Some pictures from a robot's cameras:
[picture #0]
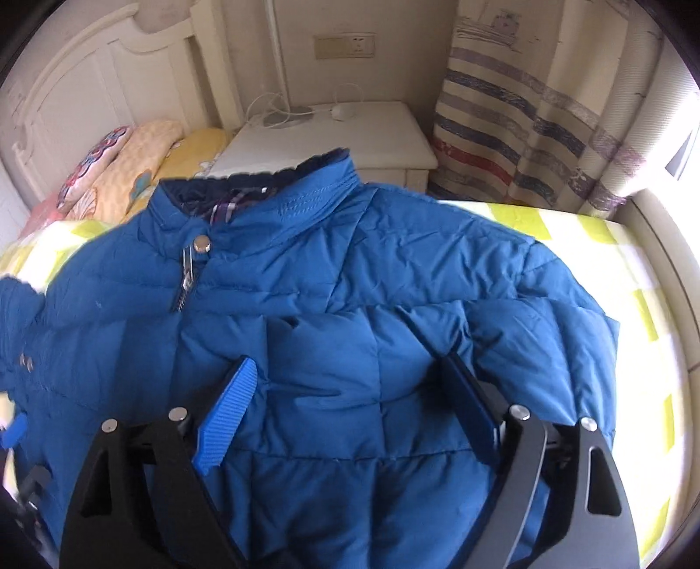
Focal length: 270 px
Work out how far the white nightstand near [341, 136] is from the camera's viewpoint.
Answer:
~55.6 cm
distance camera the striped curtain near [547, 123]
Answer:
~29.1 cm
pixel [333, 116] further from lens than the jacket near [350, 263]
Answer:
yes
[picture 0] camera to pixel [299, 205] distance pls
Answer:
~16.1 cm
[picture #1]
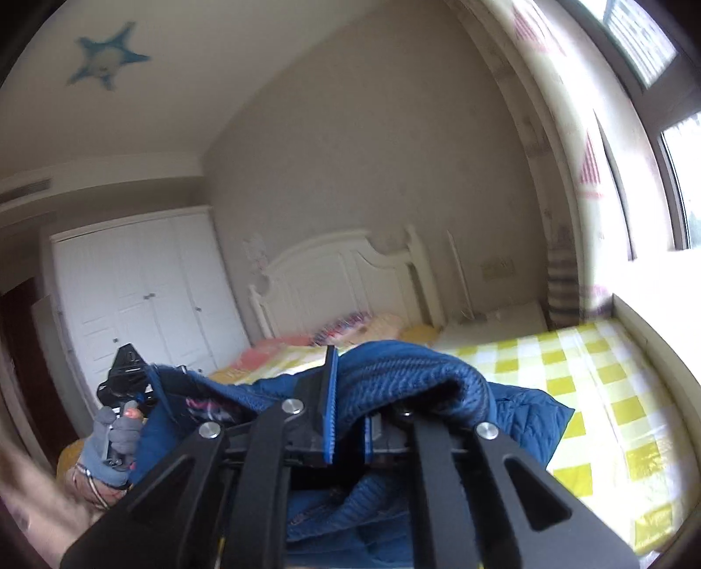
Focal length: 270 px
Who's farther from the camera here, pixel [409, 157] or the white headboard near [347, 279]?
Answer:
the white headboard near [347, 279]
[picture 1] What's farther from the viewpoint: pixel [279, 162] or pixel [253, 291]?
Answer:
pixel [253, 291]
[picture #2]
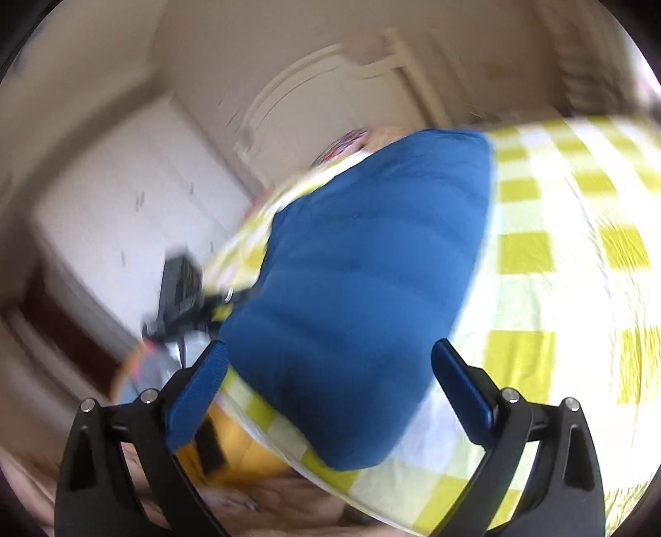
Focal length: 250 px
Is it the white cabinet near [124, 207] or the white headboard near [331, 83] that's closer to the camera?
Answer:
the white headboard
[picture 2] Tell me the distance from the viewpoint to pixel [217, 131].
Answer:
~177.2 cm
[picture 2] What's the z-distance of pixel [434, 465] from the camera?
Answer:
~12.3 cm
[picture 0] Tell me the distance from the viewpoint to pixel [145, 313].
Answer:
~14.4 cm
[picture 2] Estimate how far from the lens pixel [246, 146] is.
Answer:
~170.7 cm
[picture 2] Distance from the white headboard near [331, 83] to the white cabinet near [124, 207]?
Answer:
~183.5 cm
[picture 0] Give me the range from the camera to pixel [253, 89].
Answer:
~64.1 cm
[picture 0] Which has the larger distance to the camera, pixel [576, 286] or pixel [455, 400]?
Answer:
pixel [576, 286]
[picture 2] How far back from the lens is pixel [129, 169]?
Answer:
~153.9 cm
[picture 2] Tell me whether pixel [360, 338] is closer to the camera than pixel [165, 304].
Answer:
yes
